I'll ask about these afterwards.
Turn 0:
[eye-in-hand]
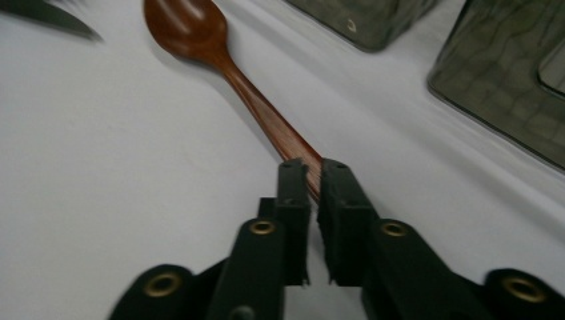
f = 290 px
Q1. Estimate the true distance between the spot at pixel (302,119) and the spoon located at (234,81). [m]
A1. 0.041m

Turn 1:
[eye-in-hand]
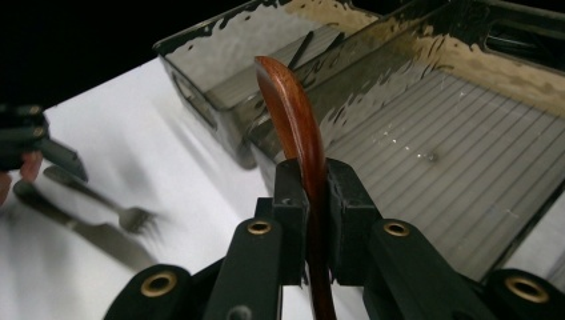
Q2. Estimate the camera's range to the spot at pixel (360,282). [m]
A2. 0.074m

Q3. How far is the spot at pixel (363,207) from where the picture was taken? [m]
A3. 0.069m

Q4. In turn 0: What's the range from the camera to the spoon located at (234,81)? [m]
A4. 0.150m

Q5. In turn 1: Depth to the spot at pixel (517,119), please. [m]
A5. 0.262m

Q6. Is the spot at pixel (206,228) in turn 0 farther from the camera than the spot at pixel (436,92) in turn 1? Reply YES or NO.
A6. NO

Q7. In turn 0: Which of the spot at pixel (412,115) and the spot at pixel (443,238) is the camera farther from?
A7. the spot at pixel (412,115)

